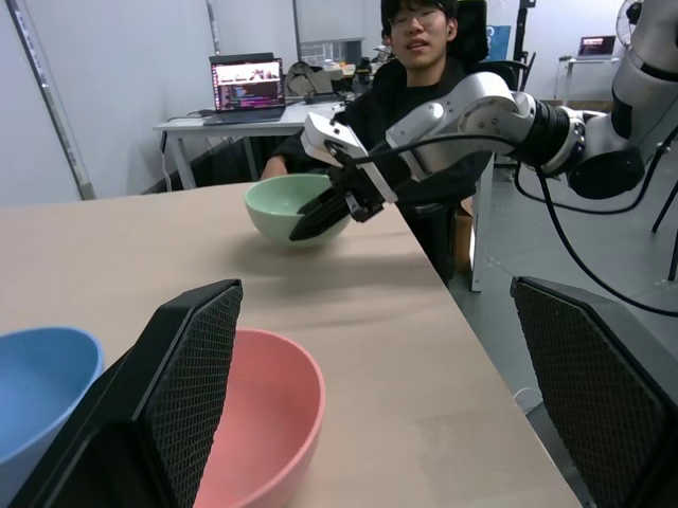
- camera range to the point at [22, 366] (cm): 28.4
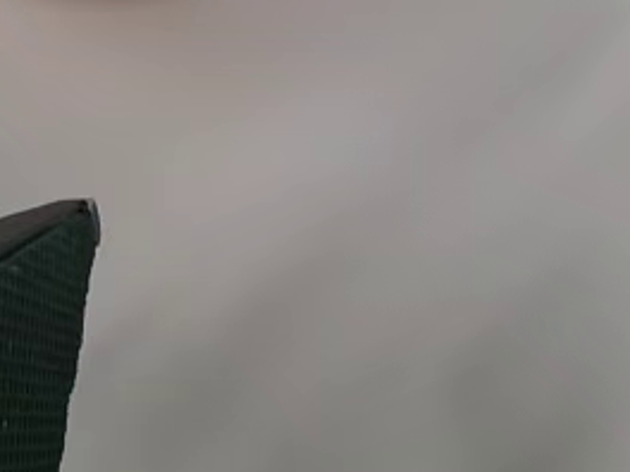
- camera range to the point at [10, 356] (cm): 8.0
